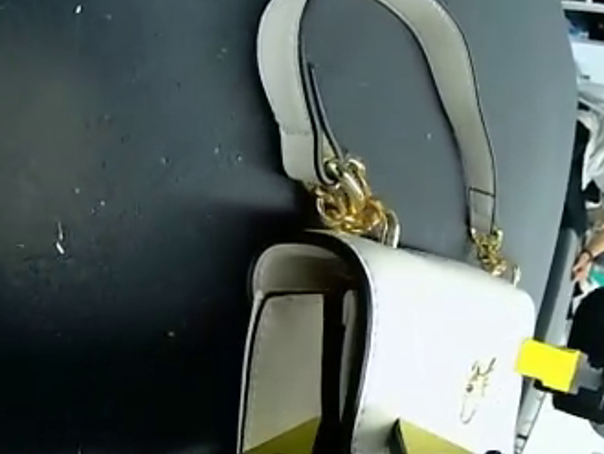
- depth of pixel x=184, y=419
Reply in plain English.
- The depth of pixel x=184, y=419 is 3.9 inches.
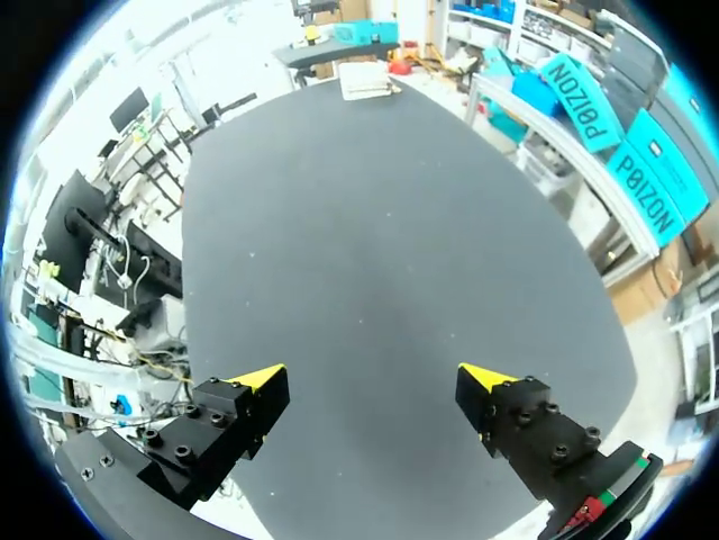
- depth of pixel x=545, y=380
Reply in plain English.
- The depth of pixel x=545, y=380 is 9.7 inches.
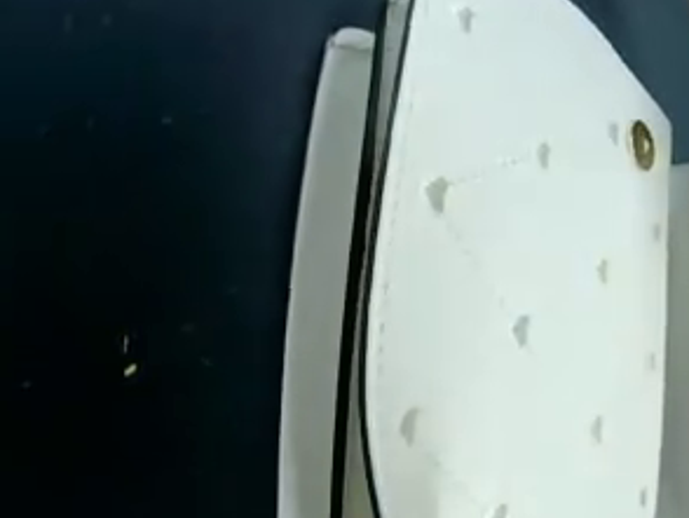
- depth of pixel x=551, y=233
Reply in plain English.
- The depth of pixel x=551, y=233 is 5.0 inches.
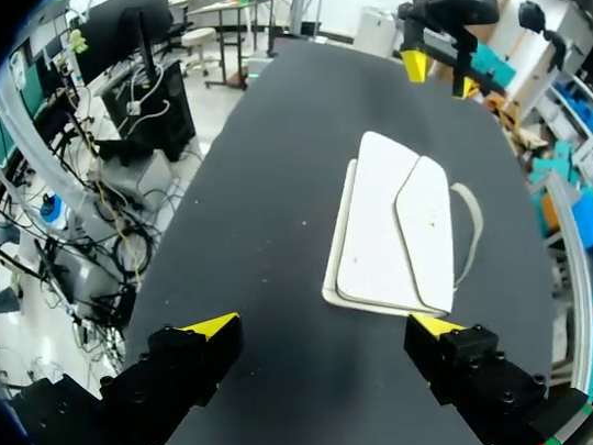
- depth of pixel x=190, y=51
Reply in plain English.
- The depth of pixel x=190, y=51 is 82.0 inches.
